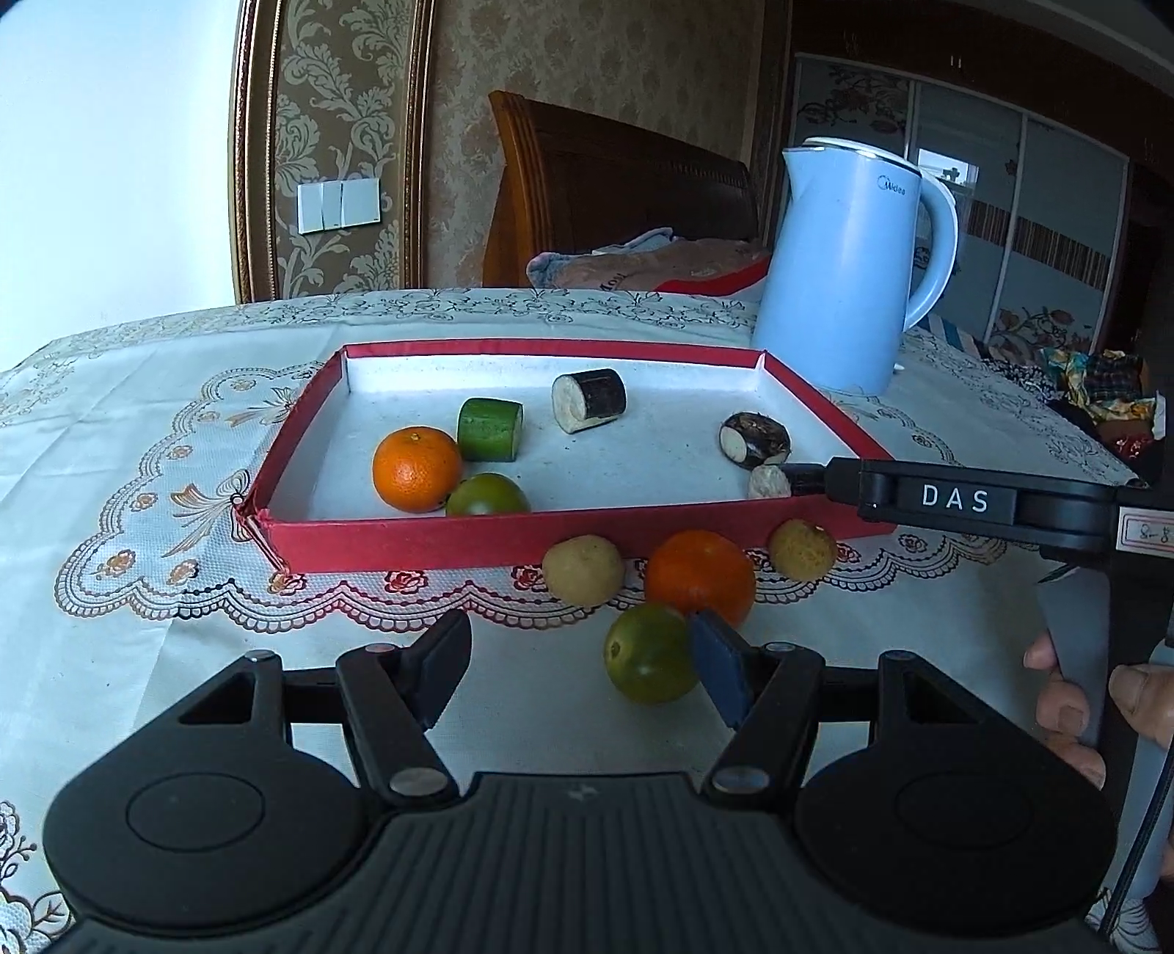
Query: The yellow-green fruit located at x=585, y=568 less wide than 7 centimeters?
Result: yes
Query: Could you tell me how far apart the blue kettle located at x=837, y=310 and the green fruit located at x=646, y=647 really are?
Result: about 40.1 centimeters
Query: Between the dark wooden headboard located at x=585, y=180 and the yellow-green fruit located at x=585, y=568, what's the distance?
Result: about 137.7 centimeters
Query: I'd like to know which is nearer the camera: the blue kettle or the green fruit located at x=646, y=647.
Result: the green fruit
